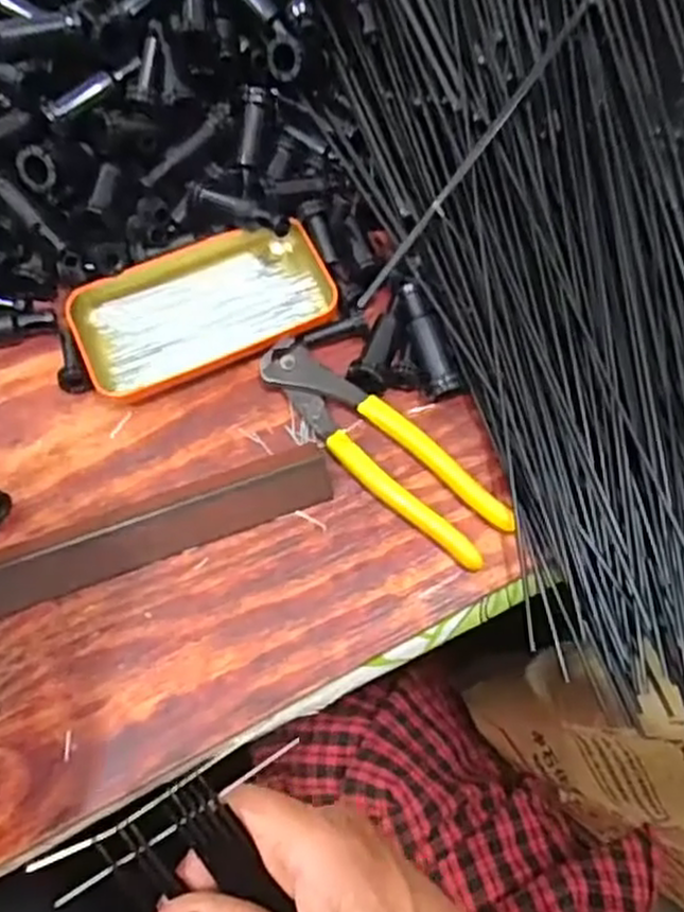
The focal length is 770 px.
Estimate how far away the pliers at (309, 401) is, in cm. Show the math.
Opposite edges: (260, 361), (483, 560)
Physical size across the line of sight ≈ 16.2 cm
Size in the image = √((483 − 260)² + (560 − 361)²) = 299 px
Distance = focal length × physical size / size in the image = 770 × 16.2 / 299 = 41.7 cm
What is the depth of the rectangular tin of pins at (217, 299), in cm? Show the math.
Opposite edges: (81, 359), (325, 262)
Physical size across the line of sight ≈ 15.1 cm
Size in the image = √((325 − 81)² + (359 − 262)²) = 263 px
Distance = focal length × physical size / size in the image = 770 × 15.1 / 263 = 44.2 cm
